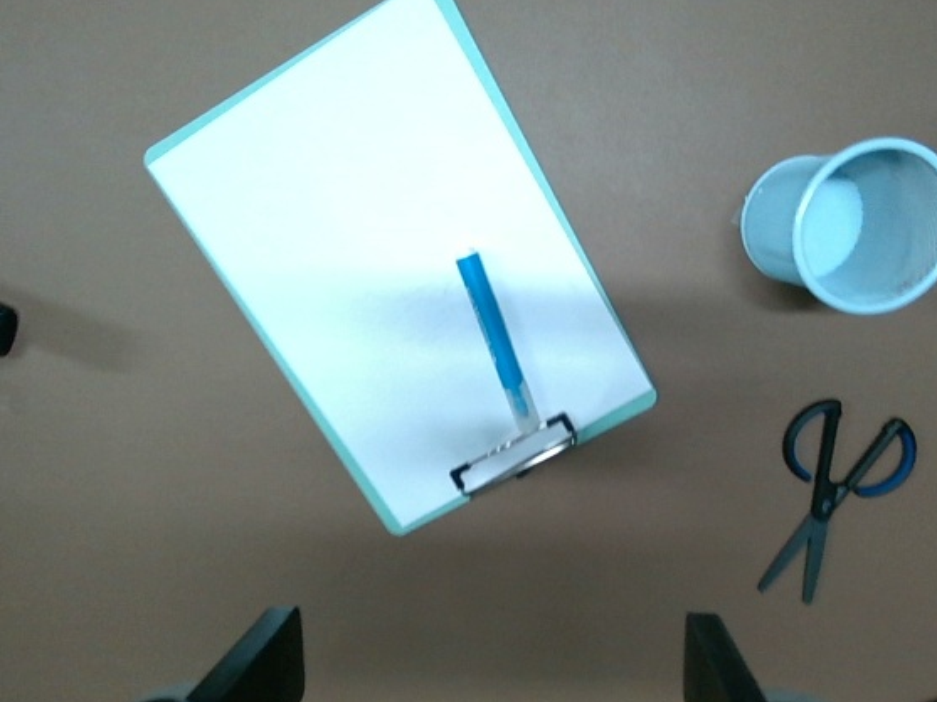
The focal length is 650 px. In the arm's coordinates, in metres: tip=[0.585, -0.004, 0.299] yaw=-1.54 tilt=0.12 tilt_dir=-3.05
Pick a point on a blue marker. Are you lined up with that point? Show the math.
Blue marker: at (483, 303)
Spot straight below the gripper: (518, 379)
Gap right in the picture ≈ -0.021 m
Gap up in the picture ≈ 0.052 m
Picture right, in the arm's axes = (cos(yaw), sin(yaw)) = (cos(-1.54), sin(-1.54)) = (0.031, -1.000)
Picture up, in the arm's axes = (-sin(yaw), cos(yaw)) = (1.000, 0.031)
Move = gap right × picture right + gap up × picture up = -0.021 × (0.031, -1.000) + 0.052 × (1.000, 0.031) = (0.051, 0.023) m
Goal = tip + move = (0.585, -0.004) + (0.051, 0.023) = (0.636, 0.019) m
Length of the move = √(0.051² + 0.023²) = 0.056 m
Lined up (within 0.02 m)? 0.056 ≥ 0.02, so no
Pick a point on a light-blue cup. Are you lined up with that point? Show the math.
Light-blue cup: at (858, 224)
Spot straight below the gripper: (518, 379)
Gap right in the picture ≈ 0.226 m
Gap up in the picture ≈ 0.101 m
Picture right, in the arm's axes = (cos(yaw), sin(yaw)) = (cos(-1.54), sin(-1.54)) = (0.031, -1.000)
Picture up, in the arm's axes = (-sin(yaw), cos(yaw)) = (1.000, 0.031)
Move = gap right × picture right + gap up × picture up = 0.226 × (0.031, -1.000) + 0.101 × (1.000, 0.031) = (0.108, -0.223) m
Goal = tip + move = (0.585, -0.004) + (0.108, -0.223) = (0.693, -0.227) m
Length of the move = √(0.108² + (-0.223)²) = 0.248 m
Lined up (within 0.02 m)? 0.248 ≥ 0.02, so no
